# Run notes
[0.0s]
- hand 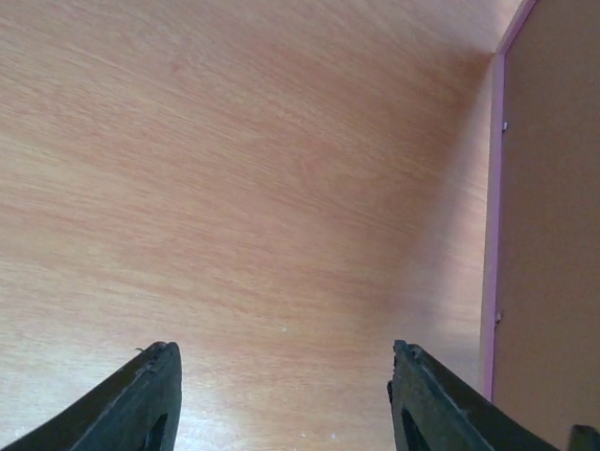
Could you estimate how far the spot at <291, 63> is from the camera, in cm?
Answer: 34
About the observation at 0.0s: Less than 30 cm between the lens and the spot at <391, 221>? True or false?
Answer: false
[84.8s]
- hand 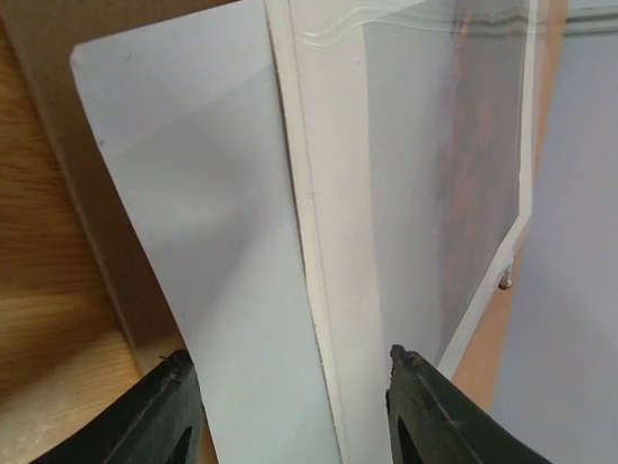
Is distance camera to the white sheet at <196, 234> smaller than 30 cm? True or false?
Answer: true
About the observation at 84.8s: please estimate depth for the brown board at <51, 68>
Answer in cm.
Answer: 8
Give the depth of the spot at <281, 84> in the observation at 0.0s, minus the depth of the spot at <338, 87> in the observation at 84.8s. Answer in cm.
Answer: 19
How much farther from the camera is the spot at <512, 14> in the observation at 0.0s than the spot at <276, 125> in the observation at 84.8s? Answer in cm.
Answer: 38
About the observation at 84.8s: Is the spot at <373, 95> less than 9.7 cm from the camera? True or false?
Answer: false
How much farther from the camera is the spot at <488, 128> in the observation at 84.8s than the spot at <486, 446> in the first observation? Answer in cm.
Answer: 27
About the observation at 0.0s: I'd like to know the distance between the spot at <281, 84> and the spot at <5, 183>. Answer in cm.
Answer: 21
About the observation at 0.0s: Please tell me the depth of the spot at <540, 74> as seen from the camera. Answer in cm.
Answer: 34
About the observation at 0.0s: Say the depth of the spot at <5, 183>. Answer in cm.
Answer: 24
